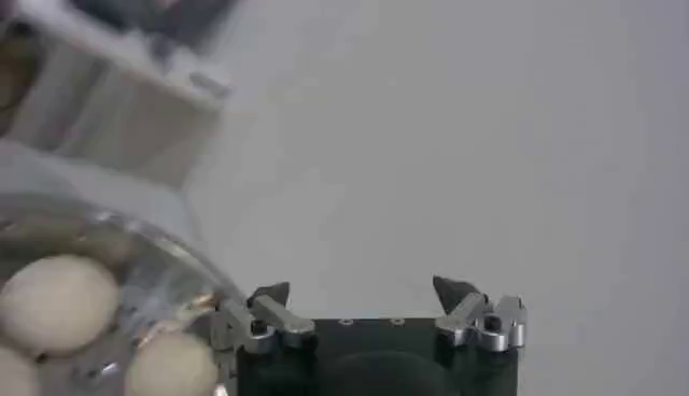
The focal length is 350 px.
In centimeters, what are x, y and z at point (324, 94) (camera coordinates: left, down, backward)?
(4.0, -19.3, -62.3)

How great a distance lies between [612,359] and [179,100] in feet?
3.237

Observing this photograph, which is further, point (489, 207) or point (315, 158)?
point (315, 158)

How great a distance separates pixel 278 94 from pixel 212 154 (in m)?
0.208

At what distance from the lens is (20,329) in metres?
0.239

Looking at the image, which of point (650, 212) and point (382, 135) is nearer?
point (650, 212)

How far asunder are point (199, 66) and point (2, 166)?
16.61 inches

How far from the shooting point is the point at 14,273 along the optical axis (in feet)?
0.904

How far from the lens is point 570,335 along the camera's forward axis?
334 millimetres

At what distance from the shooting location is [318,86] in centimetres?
63.9

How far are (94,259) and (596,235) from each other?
0.475m

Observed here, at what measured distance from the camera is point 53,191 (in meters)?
0.570

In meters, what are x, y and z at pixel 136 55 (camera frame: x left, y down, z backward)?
(0.402, -0.281, -0.661)

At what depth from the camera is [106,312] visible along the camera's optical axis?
0.275 metres

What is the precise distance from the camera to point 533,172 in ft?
1.289

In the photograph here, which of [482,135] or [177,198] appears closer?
[482,135]

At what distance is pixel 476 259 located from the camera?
40.4cm

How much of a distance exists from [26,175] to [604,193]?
79.9cm

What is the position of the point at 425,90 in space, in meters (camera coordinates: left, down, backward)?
(-0.114, -0.161, -0.505)

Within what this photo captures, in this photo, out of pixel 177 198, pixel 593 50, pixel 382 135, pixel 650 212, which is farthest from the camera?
pixel 177 198

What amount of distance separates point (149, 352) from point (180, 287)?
0.070 metres

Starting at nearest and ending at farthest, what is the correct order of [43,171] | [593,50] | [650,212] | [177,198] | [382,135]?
[650,212] < [593,50] < [382,135] < [43,171] < [177,198]

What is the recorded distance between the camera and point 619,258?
0.329 meters
